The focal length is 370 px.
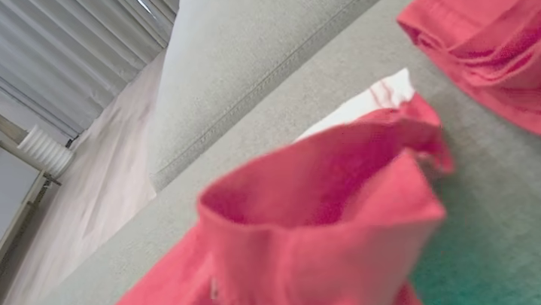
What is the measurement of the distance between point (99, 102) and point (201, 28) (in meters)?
3.324

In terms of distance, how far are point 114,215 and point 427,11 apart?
165.9 cm

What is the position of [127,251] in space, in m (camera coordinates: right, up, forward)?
(-0.110, -0.077, 0.286)

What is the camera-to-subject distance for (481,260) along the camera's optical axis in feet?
0.332

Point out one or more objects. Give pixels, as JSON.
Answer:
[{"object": "garment", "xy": [311, 252]}]

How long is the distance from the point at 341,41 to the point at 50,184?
3.379 metres

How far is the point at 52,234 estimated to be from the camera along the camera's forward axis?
2.136 m

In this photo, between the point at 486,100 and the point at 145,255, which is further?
the point at 145,255

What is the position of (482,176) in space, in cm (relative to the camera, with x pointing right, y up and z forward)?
(7.1, -0.8, 11.9)

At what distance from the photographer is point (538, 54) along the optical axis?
3.63 inches

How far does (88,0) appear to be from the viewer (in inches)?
129.90

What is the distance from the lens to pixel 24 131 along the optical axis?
3083mm

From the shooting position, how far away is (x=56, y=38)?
134.09 inches

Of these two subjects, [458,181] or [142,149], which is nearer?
[458,181]

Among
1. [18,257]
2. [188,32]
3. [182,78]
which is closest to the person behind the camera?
[182,78]

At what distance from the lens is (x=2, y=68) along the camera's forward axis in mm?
3442

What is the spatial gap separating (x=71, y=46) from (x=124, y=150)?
1.755 m

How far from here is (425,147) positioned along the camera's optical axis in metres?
0.128
